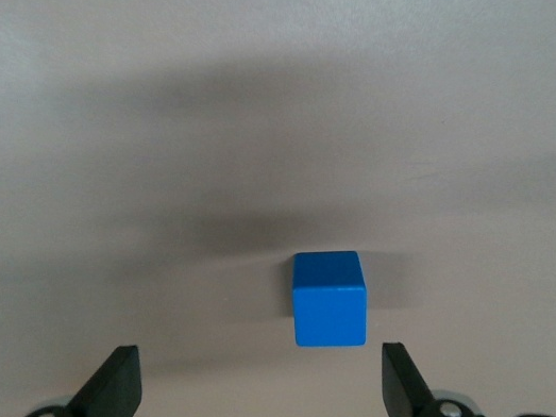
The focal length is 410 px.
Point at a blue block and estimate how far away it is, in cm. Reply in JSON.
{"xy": [329, 299], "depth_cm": 27.4}
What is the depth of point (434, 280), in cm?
31.9
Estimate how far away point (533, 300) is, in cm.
32.1
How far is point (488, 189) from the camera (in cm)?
29.1
